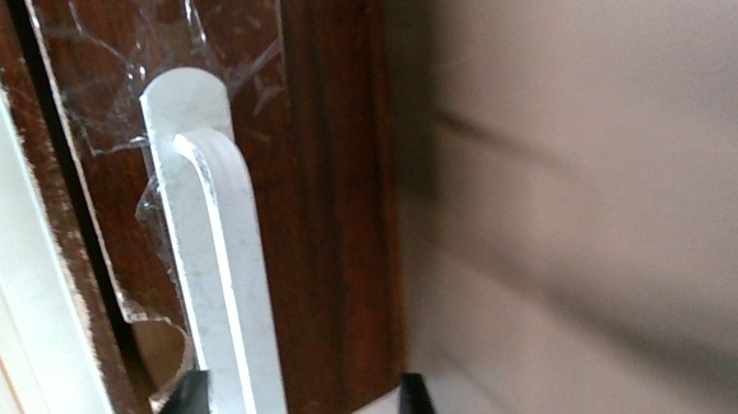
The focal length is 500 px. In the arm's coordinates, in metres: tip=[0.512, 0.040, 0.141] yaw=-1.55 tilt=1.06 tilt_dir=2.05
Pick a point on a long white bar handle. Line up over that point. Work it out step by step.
Long white bar handle: at (204, 182)
Going straight down, the gripper lands at: (587, 222)
Offset right in the image ≈ -0.053 m
Offset up in the image ≈ 0.047 m
Image right, in the arm's axes = (cos(yaw), sin(yaw)) = (cos(-1.55), sin(-1.55)) = (0.021, -1.000)
Image up, in the arm's axes = (-sin(yaw), cos(yaw)) = (1.000, 0.021)
Move = offset right * image right + offset up * image up = -0.053 * (0.021, -1.000) + 0.047 * (1.000, 0.021) = (0.046, 0.054) m
Target = tip + move = (0.512, 0.040) + (0.046, 0.054) = (0.558, 0.094) m
Length of the move = sqrt(0.046^2 + 0.054^2) = 0.071 m
Lined up already (within 0.02 m)? 0.071 >= 0.02, so no
